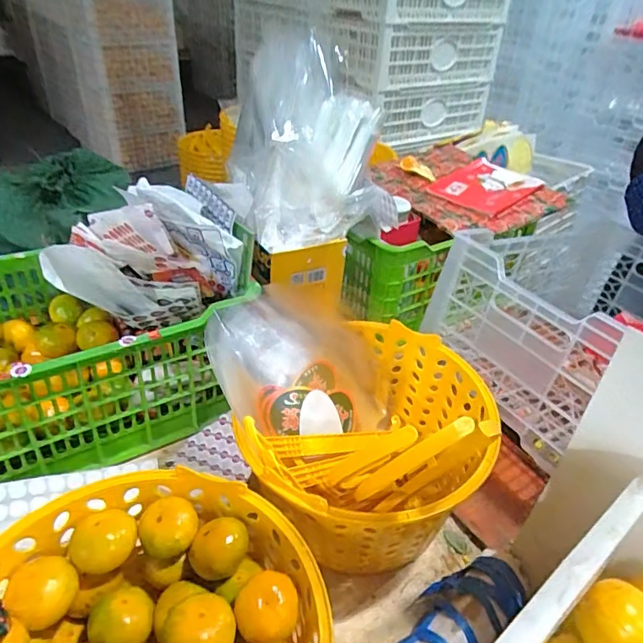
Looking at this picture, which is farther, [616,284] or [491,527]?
[616,284]

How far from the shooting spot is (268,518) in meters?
0.525

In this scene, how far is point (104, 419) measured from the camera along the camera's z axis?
743mm

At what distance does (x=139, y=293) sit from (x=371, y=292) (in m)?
0.438

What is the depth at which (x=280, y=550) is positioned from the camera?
0.521m

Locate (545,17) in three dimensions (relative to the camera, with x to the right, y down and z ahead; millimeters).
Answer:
(894, -1212, 1975)

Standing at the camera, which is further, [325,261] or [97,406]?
[325,261]

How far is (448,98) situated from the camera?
1.911 meters

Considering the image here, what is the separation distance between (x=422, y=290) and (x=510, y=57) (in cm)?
165.4

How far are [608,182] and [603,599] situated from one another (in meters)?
2.243

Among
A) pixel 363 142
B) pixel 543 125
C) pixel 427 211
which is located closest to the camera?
pixel 363 142

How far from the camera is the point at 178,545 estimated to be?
0.520 metres

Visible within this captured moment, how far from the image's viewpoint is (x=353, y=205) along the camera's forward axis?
76.6cm

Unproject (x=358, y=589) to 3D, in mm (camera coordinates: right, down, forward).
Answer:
(50, 357, 660)

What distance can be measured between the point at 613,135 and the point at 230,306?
2.242m

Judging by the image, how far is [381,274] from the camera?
3.139 feet

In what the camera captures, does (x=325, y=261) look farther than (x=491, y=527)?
Yes

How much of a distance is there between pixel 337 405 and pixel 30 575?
457mm

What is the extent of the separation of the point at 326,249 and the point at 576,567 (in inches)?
23.17

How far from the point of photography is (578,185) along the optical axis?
1525 millimetres

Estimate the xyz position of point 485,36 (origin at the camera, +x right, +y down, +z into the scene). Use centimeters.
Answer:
(60.6, -105.4, 183.4)

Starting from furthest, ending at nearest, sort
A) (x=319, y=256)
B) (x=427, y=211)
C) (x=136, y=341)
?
1. (x=427, y=211)
2. (x=319, y=256)
3. (x=136, y=341)

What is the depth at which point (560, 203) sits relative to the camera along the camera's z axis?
1.115 metres
